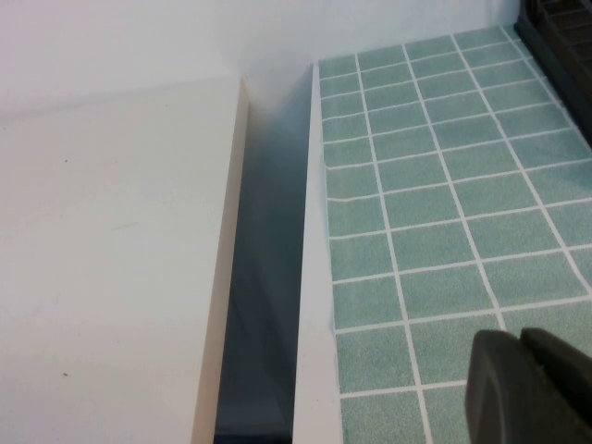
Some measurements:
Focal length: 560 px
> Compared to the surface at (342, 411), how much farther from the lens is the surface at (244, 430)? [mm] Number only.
774
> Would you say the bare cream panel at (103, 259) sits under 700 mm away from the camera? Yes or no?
Yes
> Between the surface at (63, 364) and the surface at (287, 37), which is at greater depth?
surface at (287, 37)
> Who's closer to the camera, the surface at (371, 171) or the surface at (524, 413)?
surface at (524, 413)
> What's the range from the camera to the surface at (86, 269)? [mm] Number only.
434
